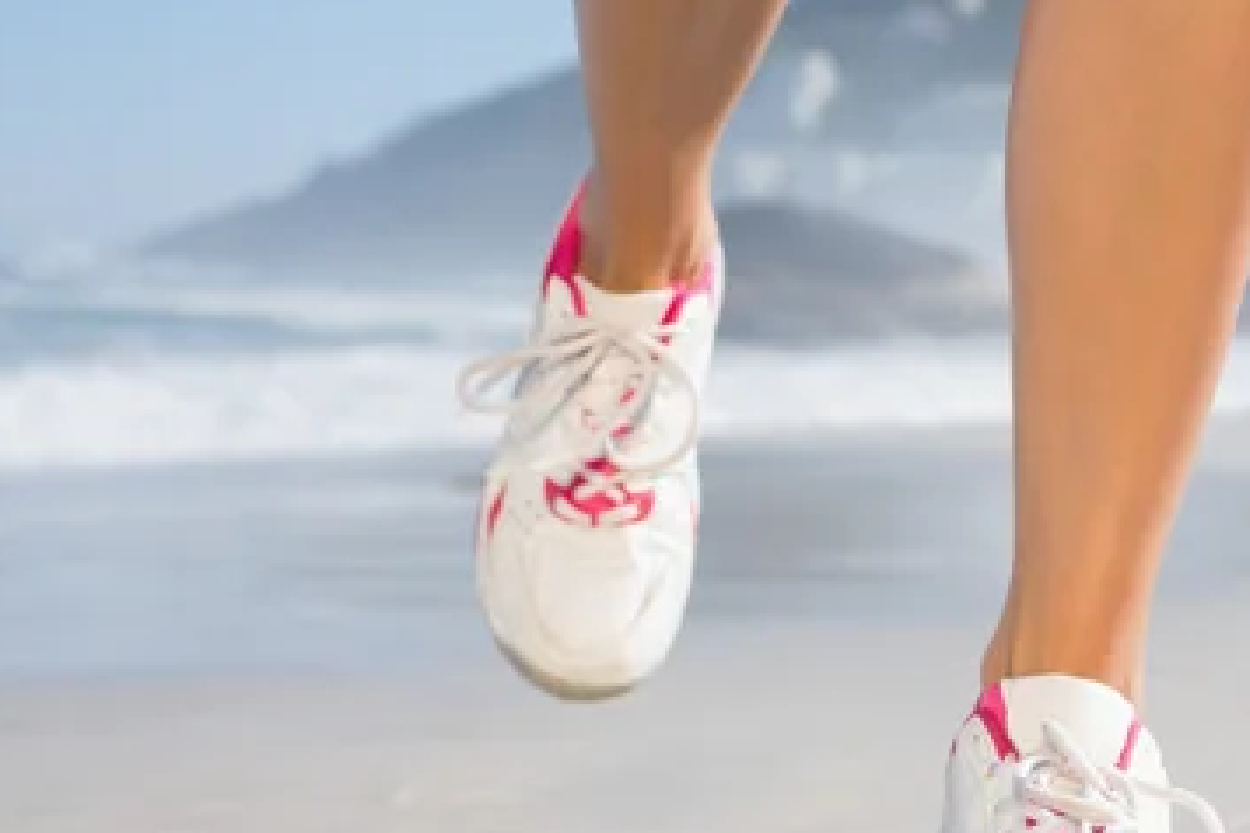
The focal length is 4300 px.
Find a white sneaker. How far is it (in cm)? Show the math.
Pixel: (593, 477)
Opposite edges: (572, 694), (579, 197)
Apparent span = √((579 − 572)² + (694 − 197)²) = 497 px
Real span ≈ 21.0 cm
Distance = focal length × real span ÷ apparent span = 4300 × 21.0 ÷ 497 = 181.7 cm
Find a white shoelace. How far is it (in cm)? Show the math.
Pixel: (593, 397)
Opposite edges: (460, 376), (695, 421)
Apparent span = √((695 − 460)² + (421 − 376)²) = 239 px
Real span ≈ 10.1 cm
Distance = focal length × real span ÷ apparent span = 4300 × 10.1 ÷ 239 = 181.7 cm
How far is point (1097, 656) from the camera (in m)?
1.523
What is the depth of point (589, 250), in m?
1.858
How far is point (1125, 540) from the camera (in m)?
1.517
